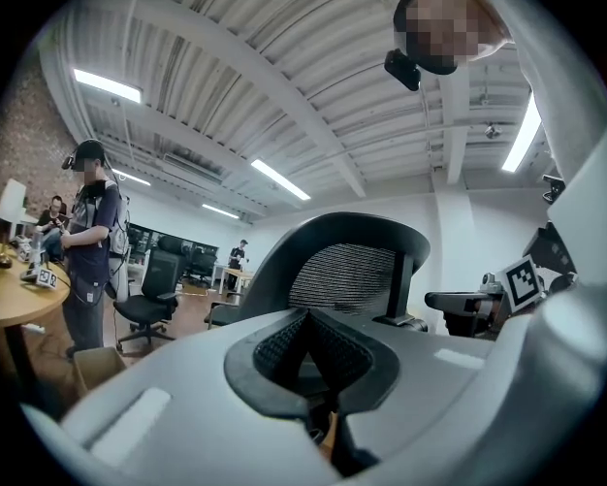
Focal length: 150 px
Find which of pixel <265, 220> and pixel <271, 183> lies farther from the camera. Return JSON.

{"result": "pixel <265, 220>"}

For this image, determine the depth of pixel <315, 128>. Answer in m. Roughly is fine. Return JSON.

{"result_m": 1.4}

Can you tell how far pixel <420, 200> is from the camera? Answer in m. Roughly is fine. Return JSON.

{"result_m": 2.1}

